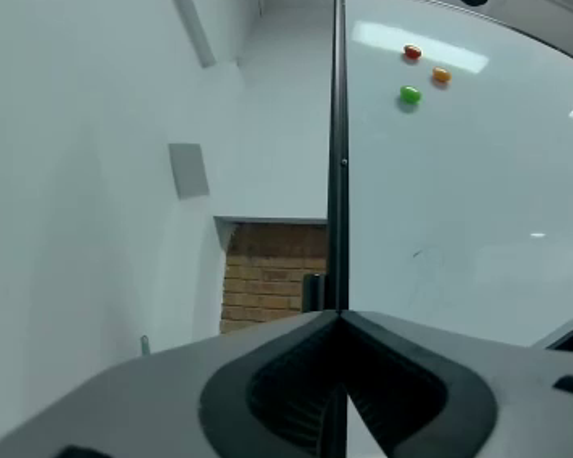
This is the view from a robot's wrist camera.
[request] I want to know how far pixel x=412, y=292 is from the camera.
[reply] 19.5 centimetres
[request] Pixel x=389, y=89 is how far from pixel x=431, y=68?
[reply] 9.7 centimetres
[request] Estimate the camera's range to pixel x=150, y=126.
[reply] 77.3 centimetres
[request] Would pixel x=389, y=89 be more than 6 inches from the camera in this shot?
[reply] yep
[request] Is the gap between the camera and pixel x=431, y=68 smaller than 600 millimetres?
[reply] yep
